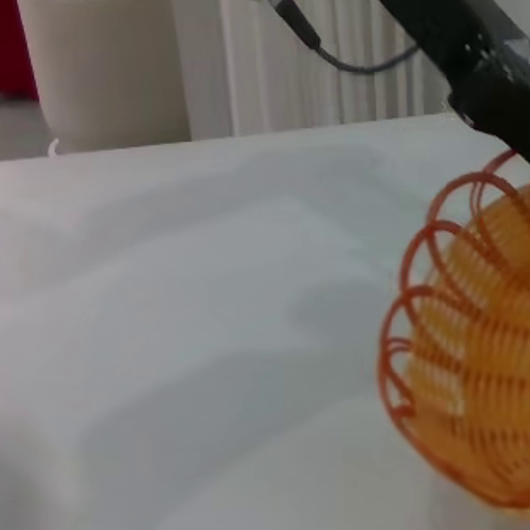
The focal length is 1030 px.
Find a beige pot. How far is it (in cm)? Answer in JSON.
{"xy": [105, 48], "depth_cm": 205.4}
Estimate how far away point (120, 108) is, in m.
2.127
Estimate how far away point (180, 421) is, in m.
0.454
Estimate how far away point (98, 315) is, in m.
0.538
